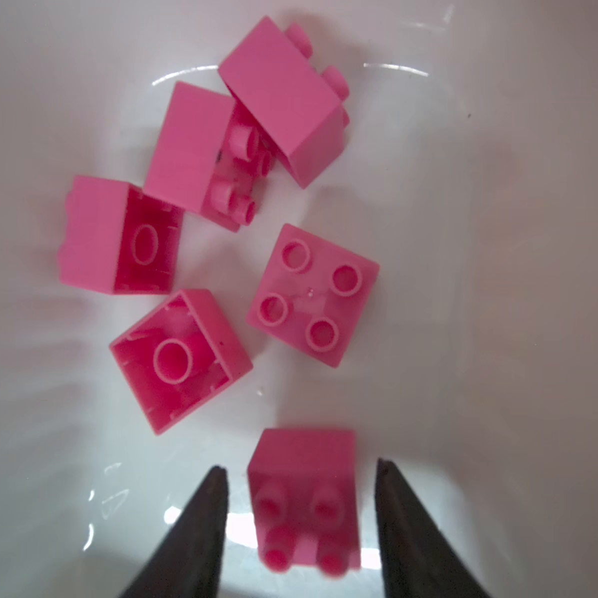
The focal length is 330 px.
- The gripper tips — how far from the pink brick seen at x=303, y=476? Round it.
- Roughly 1 centimetre.
